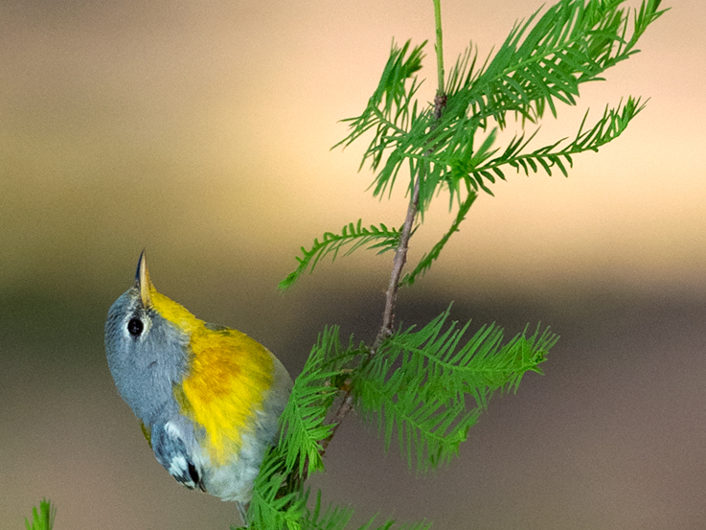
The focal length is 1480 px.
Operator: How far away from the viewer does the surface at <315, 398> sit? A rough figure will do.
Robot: Roughly 265 millimetres
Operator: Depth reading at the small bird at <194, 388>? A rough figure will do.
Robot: Roughly 316 millimetres
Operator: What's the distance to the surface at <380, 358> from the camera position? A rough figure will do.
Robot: Roughly 278 millimetres
